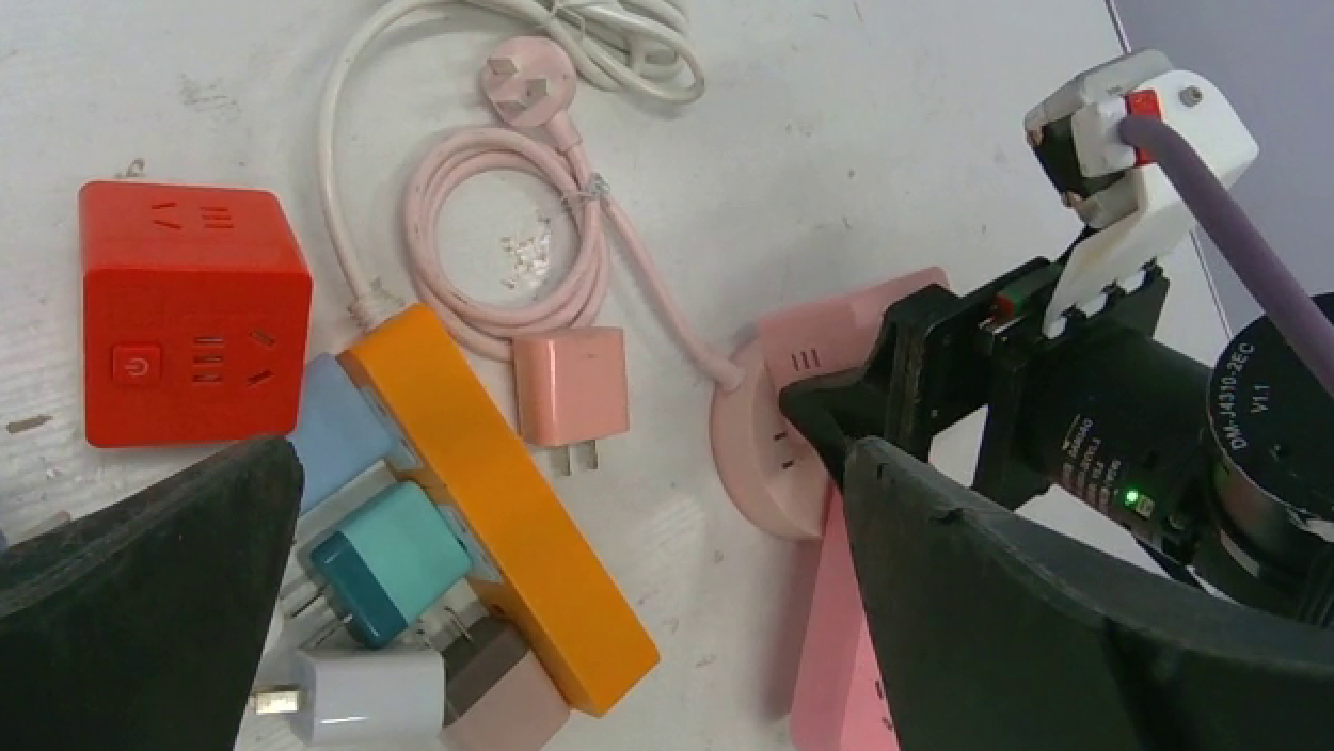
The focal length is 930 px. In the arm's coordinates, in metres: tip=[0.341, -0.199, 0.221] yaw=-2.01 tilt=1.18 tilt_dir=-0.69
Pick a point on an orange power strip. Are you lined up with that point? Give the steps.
Orange power strip: pixel (538, 581)
Spot straight below the gripper: (286, 507)
Error right in the picture ≈ 0.076 m
Error up in the picture ≈ -0.025 m
Picture right, in the arm's axes = (cos(yaw), sin(yaw)) = (cos(-2.01), sin(-2.01)) = (-0.425, -0.905)
Picture up, in the arm's axes = (-sin(yaw), cos(yaw)) = (0.905, -0.425)
Move = error right · picture right + error up · picture up = 0.076 · (-0.425, -0.905) + (-0.025) · (0.905, -0.425) = (-0.055, -0.058) m
Goal = tip + move = (0.341, -0.199) + (-0.055, -0.058) = (0.286, -0.257) m
Length of the move = √((-0.055)² + (-0.058)²) = 0.080 m
Lined up (within 0.02 m)? 0.080 ≥ 0.02, so no
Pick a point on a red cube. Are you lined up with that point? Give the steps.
Red cube: pixel (199, 284)
Spot straight below the gripper: (286, 507)
Error right in the picture ≈ -0.044 m
Error up in the picture ≈ 0.054 m
Picture right, in the arm's axes = (cos(yaw), sin(yaw)) = (cos(-2.01), sin(-2.01)) = (-0.425, -0.905)
Picture up, in the arm's axes = (-sin(yaw), cos(yaw)) = (0.905, -0.425)
Move = error right · picture right + error up · picture up = -0.044 · (-0.425, -0.905) + 0.054 · (0.905, -0.425) = (0.068, 0.017) m
Goal = tip + move = (0.341, -0.199) + (0.068, 0.017) = (0.409, -0.182) m
Length of the move = √(0.068² + 0.017²) = 0.070 m
Lined up (within 0.02 m)? 0.070 ≥ 0.02, so no
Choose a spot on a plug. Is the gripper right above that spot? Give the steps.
Plug: pixel (568, 359)
Spot straight below the gripper: (286, 507)
Error right in the picture ≈ 0.094 m
Error up in the picture ≈ 0.058 m
Picture right, in the arm's axes = (cos(yaw), sin(yaw)) = (cos(-2.01), sin(-2.01)) = (-0.425, -0.905)
Picture up, in the arm's axes = (-sin(yaw), cos(yaw)) = (0.905, -0.425)
Move = error right · picture right + error up · picture up = 0.094 · (-0.425, -0.905) + 0.058 · (0.905, -0.425) = (0.013, -0.110) m
Goal = tip + move = (0.341, -0.199) + (0.013, -0.110) = (0.354, -0.309) m
Length of the move = √(0.013² + (-0.110)²) = 0.111 m
Lined up (within 0.02 m)? 0.111 ≥ 0.02, so no
